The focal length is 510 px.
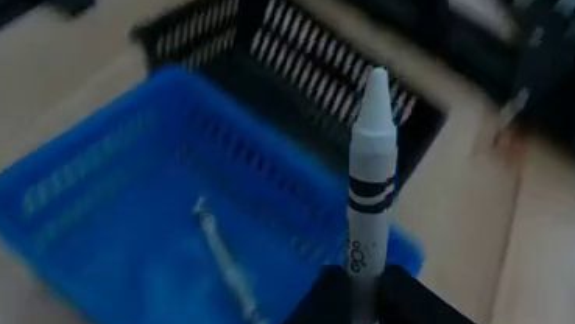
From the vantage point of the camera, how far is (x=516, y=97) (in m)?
0.412

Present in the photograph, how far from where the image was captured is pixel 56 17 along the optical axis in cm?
32.4

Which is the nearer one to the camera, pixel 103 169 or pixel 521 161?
pixel 103 169

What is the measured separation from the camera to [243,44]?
1.145ft

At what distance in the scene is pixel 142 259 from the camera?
243 millimetres

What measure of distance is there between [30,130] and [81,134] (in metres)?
0.076

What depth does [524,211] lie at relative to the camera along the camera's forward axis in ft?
1.177

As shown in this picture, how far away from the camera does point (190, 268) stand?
248 millimetres

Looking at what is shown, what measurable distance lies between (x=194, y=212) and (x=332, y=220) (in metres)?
0.074

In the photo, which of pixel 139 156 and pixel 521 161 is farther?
pixel 521 161

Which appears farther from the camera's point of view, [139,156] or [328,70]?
[328,70]

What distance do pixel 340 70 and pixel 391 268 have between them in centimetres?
24.1

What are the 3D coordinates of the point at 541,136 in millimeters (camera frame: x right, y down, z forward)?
(217, -22, 421)

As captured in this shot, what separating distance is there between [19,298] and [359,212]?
18.6cm

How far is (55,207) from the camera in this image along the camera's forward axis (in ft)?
0.730

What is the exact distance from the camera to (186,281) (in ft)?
0.801

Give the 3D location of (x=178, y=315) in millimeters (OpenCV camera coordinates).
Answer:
(-50, 71, 233)

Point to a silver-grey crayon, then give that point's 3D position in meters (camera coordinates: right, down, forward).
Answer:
[365,197], at (0.014, 0.006, 0.092)

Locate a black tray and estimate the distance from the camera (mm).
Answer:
[312,49], 331 mm
